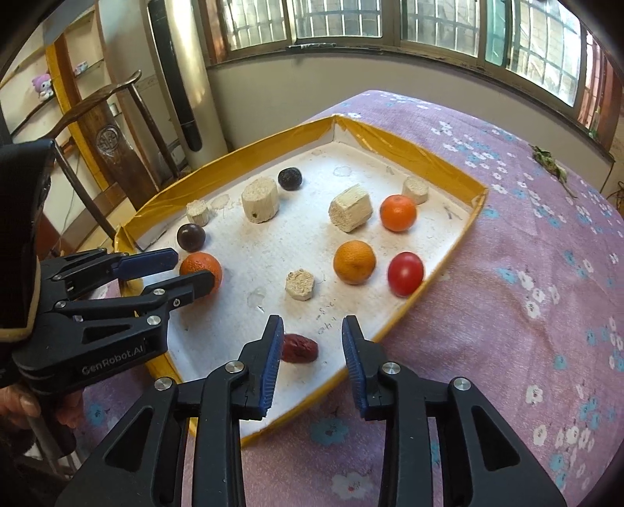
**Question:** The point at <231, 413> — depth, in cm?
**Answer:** 5.8 cm or so.

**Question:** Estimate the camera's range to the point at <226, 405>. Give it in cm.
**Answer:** That's 5.9 cm.

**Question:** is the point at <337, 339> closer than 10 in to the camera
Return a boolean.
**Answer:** true

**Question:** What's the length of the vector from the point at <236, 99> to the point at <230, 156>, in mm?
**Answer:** Straight line: 1729 mm.

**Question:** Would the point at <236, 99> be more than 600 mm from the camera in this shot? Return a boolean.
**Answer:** true

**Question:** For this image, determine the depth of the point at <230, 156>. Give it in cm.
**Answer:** Depth: 23.6 cm.

